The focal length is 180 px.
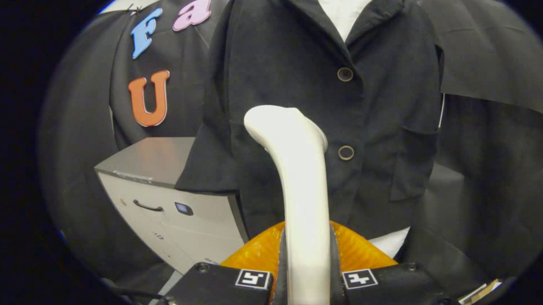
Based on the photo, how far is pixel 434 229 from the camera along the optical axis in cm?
57.1

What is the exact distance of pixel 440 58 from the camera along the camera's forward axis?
0.596 ft

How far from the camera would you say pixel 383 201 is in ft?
0.82

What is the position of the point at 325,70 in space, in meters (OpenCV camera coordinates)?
(0.067, -0.127, 0.212)

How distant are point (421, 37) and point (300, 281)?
41.6 cm

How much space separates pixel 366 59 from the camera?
0.682 feet

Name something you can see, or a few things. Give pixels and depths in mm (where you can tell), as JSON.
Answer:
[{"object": "white garment steamer", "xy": [301, 188]}, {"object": "dark jacket", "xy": [295, 86], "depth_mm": 225}]

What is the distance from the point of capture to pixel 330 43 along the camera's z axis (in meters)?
0.19

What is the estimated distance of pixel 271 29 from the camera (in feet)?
0.67

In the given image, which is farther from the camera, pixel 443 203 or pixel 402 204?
pixel 443 203

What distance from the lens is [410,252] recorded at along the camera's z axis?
68.1 centimetres

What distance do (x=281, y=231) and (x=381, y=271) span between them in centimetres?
7.8

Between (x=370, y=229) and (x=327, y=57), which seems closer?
(x=327, y=57)

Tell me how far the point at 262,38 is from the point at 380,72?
0.18 meters

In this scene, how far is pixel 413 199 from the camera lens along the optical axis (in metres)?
0.25

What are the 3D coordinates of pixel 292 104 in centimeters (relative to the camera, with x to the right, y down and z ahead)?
(2.6, -7.3, 23.2)

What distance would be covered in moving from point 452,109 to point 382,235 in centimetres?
78.7

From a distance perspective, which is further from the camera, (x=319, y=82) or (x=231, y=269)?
(x=319, y=82)
